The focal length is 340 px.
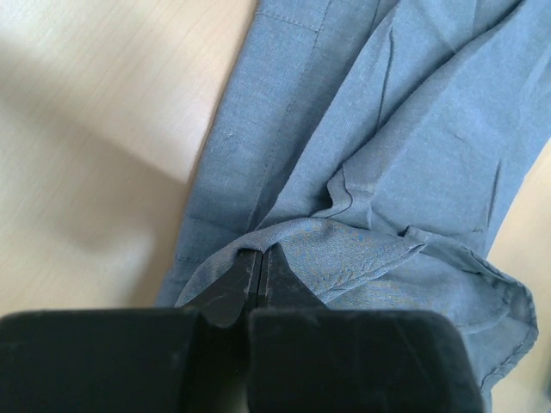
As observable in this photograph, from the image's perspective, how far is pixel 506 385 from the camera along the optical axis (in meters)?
0.449

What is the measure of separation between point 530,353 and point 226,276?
53.1 centimetres

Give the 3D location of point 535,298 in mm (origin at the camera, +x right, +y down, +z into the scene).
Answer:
(302, 102, 389)

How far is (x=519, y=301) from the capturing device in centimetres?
23.3

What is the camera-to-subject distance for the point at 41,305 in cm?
13.7

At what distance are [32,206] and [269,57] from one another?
0.108 metres

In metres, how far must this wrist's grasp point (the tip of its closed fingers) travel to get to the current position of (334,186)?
0.043

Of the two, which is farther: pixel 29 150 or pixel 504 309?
pixel 504 309

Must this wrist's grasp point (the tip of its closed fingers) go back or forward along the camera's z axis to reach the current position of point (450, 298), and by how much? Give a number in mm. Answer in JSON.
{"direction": "forward", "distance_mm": 56}

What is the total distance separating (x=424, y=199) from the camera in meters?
0.197

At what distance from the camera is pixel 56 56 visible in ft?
0.371

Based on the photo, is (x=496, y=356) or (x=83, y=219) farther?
(x=496, y=356)

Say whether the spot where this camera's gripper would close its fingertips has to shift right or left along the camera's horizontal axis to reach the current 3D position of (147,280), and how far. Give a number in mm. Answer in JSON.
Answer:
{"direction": "left", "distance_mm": 55}

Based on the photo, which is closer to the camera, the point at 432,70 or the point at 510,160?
the point at 432,70

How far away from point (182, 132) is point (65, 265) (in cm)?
7.3

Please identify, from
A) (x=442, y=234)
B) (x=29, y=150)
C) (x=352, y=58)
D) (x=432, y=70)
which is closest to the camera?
(x=29, y=150)

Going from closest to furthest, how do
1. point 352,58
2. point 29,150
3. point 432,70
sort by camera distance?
point 29,150, point 352,58, point 432,70

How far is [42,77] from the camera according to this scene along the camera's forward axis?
0.113 meters

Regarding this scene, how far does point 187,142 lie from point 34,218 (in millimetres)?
65

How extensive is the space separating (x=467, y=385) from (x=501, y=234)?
32.0 centimetres

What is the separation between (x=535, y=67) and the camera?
0.706 feet

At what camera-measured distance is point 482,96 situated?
0.193m

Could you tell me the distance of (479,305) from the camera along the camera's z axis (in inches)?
8.81

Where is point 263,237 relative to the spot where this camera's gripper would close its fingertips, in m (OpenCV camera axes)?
(0.000, -0.006, -0.013)

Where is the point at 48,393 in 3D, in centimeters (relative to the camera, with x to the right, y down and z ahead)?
(-2.0, 1.6, 2.9)

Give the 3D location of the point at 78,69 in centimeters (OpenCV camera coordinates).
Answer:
(-7.0, -5.0, 11.7)
